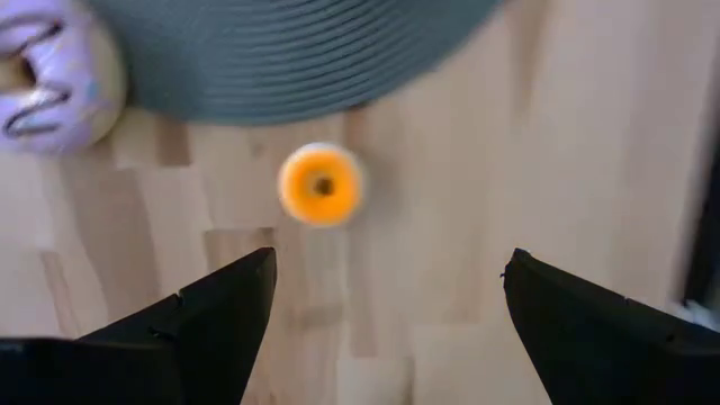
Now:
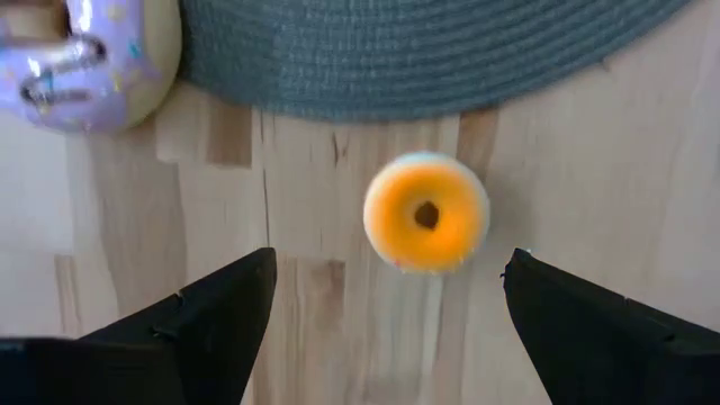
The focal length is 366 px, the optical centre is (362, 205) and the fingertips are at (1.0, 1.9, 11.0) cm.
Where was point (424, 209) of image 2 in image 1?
[322, 182]
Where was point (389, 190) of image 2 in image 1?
[296, 172]
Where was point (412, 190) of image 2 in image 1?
[312, 170]
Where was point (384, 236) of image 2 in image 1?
[296, 204]
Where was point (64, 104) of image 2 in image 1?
[39, 134]
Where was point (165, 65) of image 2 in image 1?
[117, 97]
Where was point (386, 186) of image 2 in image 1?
[293, 169]
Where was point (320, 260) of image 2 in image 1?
[254, 228]
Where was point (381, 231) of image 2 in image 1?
[294, 200]
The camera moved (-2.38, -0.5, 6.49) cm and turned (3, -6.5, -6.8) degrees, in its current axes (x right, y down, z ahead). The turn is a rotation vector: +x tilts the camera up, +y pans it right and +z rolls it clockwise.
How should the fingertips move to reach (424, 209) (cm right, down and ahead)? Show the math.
Match in image 1: (322, 182)
Lens distortion: small
Corrected for the turn = (322, 182) rotated by (-3, 6.5, 6.8) degrees = (365, 199)
Shift in x = 365 - 424 = -59 px
Pixels from centre = 365 - 362 = 3 px
Depth = (focal length * move right - pixels from centre * move ahead) / shift = (366 * (-2.38) - 3 * 6.49) / (-59) = (-871.08 - 19.47) / (-59) = -890.55 / (-59) = 15.1 cm
Right of the camera = (x - centre x) * depth / focal length = (424 - 362) * 15.1 / 366 = 2.6 cm
Down from the camera = (y - centre y) * depth / focal length = (209 - 205) * 15.1 / 366 = 0.2 cm
Offset = (right, down, depth) - fingertips = (2.6, 0.2, 15.1) - (1.0, 1.9, 11.0) = (1.6, -1.7, 4.1) cm
Between the fingers? no
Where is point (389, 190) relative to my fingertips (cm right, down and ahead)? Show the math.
Match in image 1: (296, 172)
Lens distortion: small
Corrected for the turn = (296, 172) rotated by (-3, 6.5, 6.8) degrees = (341, 187)
Shift in x = 341 - 389 = -48 px
Pixels from centre = 341 - 362 = -21 px
Depth = (focal length * move right - pixels from centre * move ahead) / shift = (366 * (-2.38) - (-21) * 6.49) / (-48) = (-871.08 - (-136.29)) / (-48) = -734.79 / (-48) = 15.3 cm
Right of the camera = (x - centre x) * depth / focal length = (389 - 362) * 15.3 / 366 = 1.1 cm
Down from the camera = (y - centre y) * depth / focal length = (190 - 205) * 15.3 / 366 = -0.6 cm
Offset = (right, down, depth) - fingertips = (1.1, -0.6, 15.3) - (1.0, 1.9, 11.0) = (0.1, -2.5, 4.3) cm
Between the fingers? no
